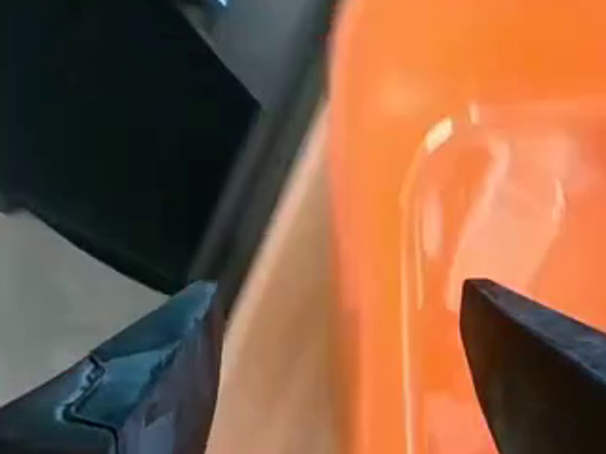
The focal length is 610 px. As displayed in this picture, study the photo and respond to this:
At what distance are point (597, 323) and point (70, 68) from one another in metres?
0.270

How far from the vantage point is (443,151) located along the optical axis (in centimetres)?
21.7

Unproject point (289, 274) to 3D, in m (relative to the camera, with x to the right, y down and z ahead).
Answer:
(-0.005, 0.017, 0.215)

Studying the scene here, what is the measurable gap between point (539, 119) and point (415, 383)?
10.3 centimetres

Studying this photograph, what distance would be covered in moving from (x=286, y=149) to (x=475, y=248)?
7.5 centimetres

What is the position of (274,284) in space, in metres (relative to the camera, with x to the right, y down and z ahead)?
(-0.010, 0.020, 0.215)

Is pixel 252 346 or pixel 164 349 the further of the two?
pixel 252 346

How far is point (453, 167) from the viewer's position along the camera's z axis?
0.216 metres

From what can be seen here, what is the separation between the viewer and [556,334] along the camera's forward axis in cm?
8.1

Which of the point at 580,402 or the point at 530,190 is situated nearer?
the point at 580,402

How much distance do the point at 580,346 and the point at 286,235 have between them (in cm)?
14.4

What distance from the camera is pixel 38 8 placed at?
0.306 m

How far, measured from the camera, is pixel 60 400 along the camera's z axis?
0.210ft

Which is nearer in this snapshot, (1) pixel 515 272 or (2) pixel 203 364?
(2) pixel 203 364

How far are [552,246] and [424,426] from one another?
0.247 ft

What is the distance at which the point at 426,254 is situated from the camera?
213mm

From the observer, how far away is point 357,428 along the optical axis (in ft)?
0.660

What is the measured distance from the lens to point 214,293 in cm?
9.9

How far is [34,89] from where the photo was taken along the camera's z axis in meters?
0.308

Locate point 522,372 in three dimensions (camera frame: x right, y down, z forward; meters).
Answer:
(0.030, 0.020, 0.085)
